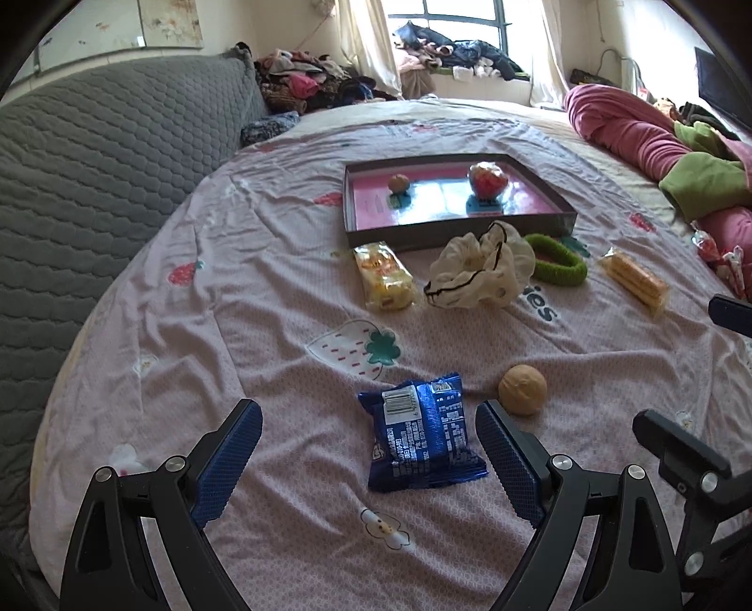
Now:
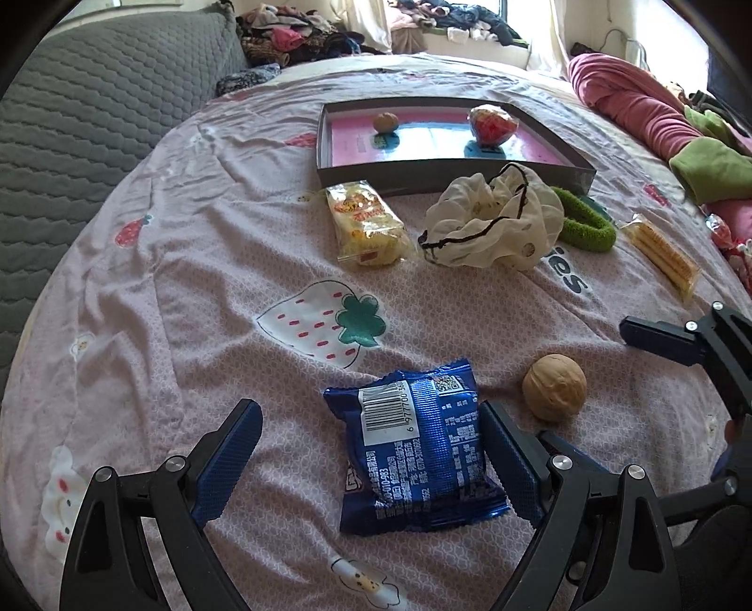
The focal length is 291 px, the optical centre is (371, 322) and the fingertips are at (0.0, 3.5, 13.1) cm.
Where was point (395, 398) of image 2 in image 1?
[406, 395]
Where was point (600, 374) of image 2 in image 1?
[563, 379]
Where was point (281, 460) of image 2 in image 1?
[327, 442]
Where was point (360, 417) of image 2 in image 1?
[383, 407]
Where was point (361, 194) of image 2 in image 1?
[381, 254]
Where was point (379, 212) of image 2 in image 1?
[394, 268]
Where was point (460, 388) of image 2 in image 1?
[449, 388]
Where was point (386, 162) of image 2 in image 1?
[398, 226]
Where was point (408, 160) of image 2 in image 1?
[416, 223]
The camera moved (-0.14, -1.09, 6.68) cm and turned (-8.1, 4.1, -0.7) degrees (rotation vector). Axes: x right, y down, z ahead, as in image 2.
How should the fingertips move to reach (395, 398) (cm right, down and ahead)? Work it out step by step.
In image 1: (406, 395)
Lens distortion: small
Corrected for the turn = (406, 395) rotated by (8.1, -4.1, 0.7) degrees = (384, 352)
Parallax in y = 352 - 398 = -46 px
Pixels from centre = 352 - 322 = 30 px
Depth = (focal length * move down - pixels from centre * move ahead) / parallax = (291 * (-1.09) - 30 * 6.68) / (-46) = (-317.19 - 200.4) / (-46) = -517.59 / (-46) = 11.3 cm
Right of the camera = (x - centre x) * depth / focal length = (395 - 371) * 11.3 / 291 = 0.9 cm
Down from the camera = (y - centre y) * depth / focal length = (398 - 322) * 11.3 / 291 = 3.0 cm
Offset = (right, down, depth) - fingertips = (0.9, 3.0, 11.3) - (0.0, 3.5, 13.1) = (0.9, -0.5, -1.8) cm
If I closed now, would that point be between the fingertips? yes
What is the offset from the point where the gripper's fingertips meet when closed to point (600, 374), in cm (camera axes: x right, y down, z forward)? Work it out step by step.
In image 1: (563, 379)
Lens distortion: too large to triangulate
Depth: about 12.3 cm
Right of the camera: about 12.7 cm
Down from the camera: about 2.9 cm
Offset = (right, down, depth) - fingertips = (12.7, 2.9, 12.3) - (0.0, 3.5, 13.1) = (12.7, -0.6, -0.8) cm
If I closed now, would that point be between the fingertips? no
